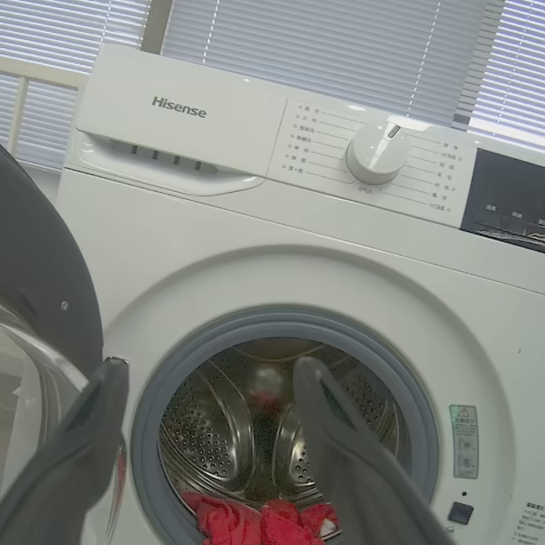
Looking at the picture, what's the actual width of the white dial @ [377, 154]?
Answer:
about 5 cm
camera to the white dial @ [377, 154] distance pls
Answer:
about 40 cm
